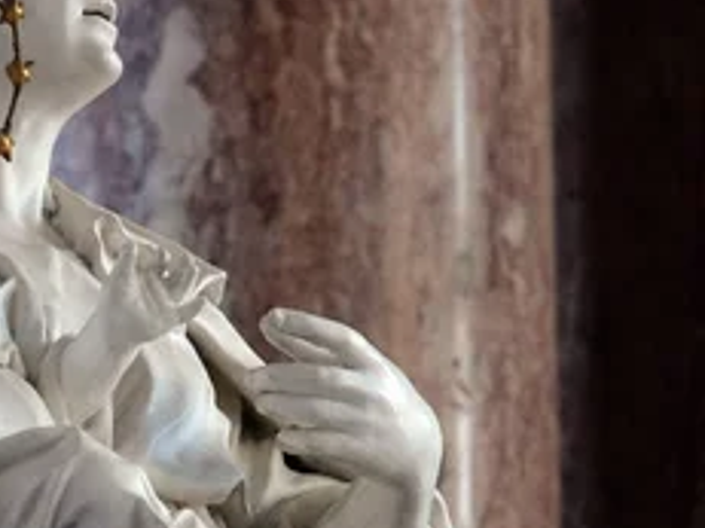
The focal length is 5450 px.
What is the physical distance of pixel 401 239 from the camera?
7.35m

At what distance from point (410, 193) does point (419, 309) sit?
0.52 feet

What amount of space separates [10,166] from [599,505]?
2.63 meters

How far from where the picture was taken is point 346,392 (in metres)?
5.08

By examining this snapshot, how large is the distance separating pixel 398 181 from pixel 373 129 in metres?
0.08

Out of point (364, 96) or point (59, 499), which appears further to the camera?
point (364, 96)

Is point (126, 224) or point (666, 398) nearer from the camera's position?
point (126, 224)

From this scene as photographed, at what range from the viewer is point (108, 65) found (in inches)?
213

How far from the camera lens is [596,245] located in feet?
26.1

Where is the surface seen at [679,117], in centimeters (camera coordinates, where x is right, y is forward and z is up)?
(48, 796, 21)

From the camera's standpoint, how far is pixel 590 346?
792cm

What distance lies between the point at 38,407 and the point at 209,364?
1.87 feet

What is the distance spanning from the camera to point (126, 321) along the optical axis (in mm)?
4864

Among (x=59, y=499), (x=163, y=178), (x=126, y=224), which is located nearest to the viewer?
(x=59, y=499)

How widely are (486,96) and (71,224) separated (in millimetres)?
2232

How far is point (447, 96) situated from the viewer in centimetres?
747

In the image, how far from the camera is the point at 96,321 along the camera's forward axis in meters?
4.91

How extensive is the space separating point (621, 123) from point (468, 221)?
1.73 ft

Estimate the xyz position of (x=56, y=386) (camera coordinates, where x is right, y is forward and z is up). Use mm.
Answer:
(-269, 4946, -111)

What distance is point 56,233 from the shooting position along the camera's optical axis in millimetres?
5454

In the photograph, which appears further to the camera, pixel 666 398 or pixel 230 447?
pixel 666 398

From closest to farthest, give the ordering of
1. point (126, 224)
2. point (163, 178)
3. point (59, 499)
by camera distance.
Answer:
point (59, 499), point (126, 224), point (163, 178)

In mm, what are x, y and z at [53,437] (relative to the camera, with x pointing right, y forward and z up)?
(-253, 4606, -147)
